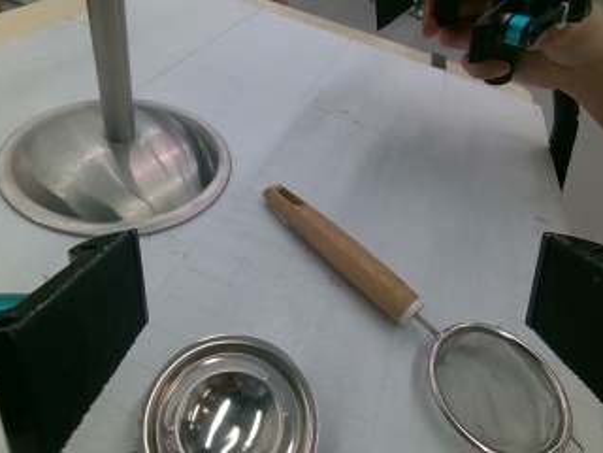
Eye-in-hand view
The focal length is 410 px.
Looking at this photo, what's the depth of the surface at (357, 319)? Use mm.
229
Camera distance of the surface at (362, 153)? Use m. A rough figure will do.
0.35
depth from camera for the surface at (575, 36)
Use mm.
295
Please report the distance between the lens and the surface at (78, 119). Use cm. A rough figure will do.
29
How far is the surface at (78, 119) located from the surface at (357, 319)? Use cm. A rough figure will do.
24
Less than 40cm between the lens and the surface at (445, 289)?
yes
